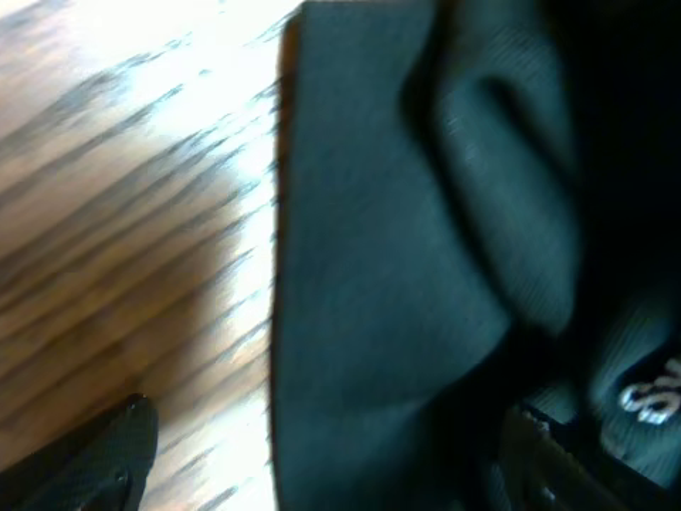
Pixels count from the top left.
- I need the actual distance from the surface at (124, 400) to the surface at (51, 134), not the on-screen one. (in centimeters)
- Close to 5.3cm.
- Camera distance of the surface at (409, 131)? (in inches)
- Roughly 4.1in from the viewpoint.
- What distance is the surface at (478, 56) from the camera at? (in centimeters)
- About 10.0cm from the camera.
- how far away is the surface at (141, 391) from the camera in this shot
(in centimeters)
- 9.6cm.
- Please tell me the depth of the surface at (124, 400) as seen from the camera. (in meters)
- 0.089m, roughly.
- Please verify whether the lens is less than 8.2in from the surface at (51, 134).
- Yes.
